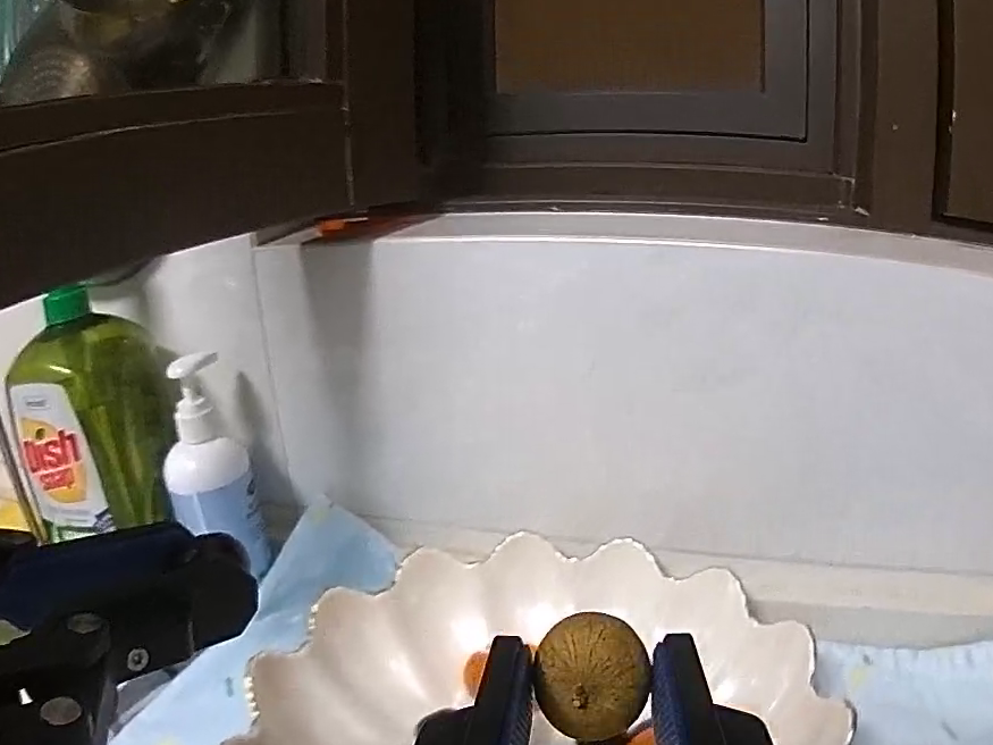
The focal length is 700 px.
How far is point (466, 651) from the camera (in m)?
0.40
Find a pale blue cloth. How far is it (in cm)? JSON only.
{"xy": [987, 727], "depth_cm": 32.7}
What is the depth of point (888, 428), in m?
0.36
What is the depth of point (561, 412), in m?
0.40
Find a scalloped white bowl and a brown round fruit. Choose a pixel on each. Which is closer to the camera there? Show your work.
Scalloped white bowl: pixel (338, 706), depth: about 33.9 cm
Brown round fruit: pixel (590, 676), depth: about 11.6 cm
Depths: 11.6 < 33.9
Answer: brown round fruit
